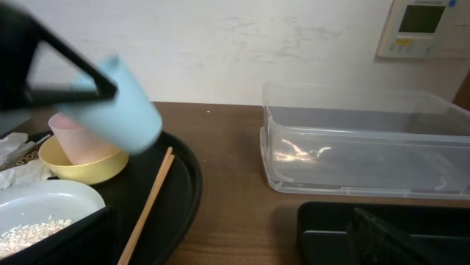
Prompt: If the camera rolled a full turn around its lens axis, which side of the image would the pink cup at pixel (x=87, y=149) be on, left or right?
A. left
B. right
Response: A.

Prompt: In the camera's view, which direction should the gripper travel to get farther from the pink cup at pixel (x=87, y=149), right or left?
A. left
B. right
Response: B.

